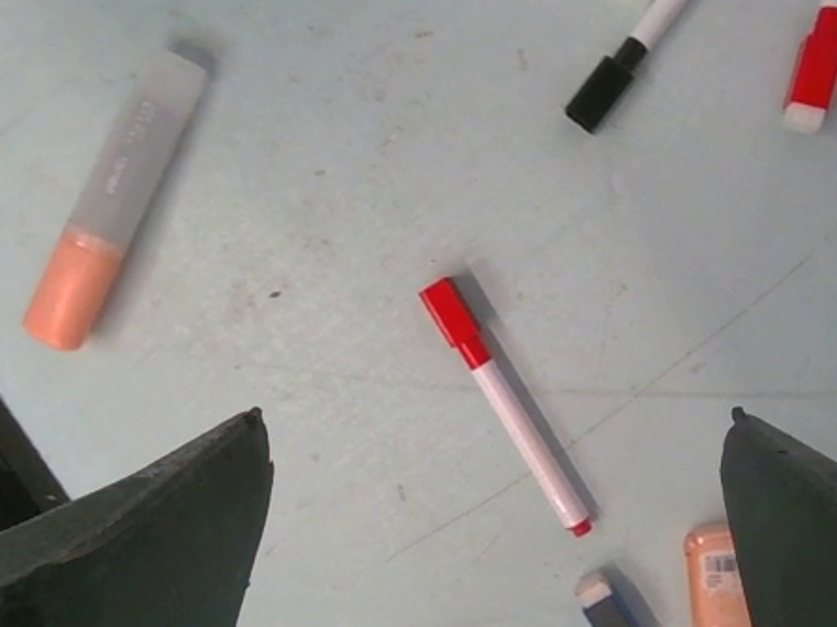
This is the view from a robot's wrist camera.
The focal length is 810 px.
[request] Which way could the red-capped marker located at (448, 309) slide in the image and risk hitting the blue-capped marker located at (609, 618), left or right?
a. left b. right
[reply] b
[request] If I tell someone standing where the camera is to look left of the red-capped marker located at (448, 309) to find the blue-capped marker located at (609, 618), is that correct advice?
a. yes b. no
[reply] b
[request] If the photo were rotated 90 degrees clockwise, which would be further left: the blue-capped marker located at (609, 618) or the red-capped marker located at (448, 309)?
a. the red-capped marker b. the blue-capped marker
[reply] b
